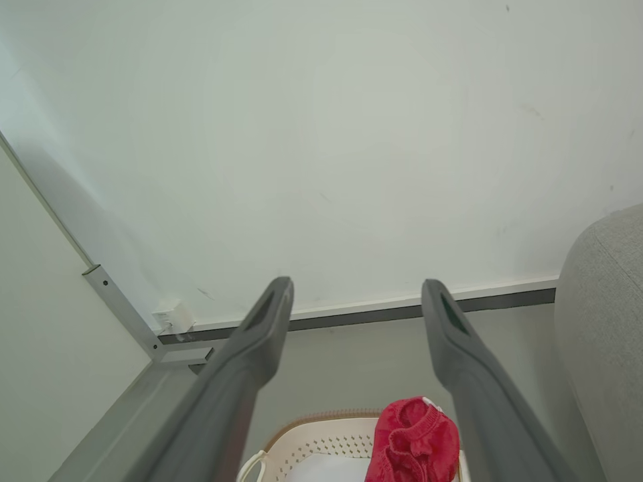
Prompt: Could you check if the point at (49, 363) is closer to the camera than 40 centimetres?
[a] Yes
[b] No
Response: [b] No

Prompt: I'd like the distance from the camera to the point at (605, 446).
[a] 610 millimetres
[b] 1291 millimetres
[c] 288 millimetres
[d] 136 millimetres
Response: [c] 288 millimetres

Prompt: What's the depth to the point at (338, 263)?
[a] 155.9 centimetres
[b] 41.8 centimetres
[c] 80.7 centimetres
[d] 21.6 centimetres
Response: [c] 80.7 centimetres

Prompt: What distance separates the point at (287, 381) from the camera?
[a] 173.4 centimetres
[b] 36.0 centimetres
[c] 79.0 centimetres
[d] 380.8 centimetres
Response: [c] 79.0 centimetres

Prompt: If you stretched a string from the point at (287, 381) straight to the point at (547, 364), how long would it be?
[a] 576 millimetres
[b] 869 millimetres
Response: [a] 576 millimetres

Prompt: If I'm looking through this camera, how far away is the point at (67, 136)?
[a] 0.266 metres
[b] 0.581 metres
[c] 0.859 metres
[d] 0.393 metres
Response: [c] 0.859 metres

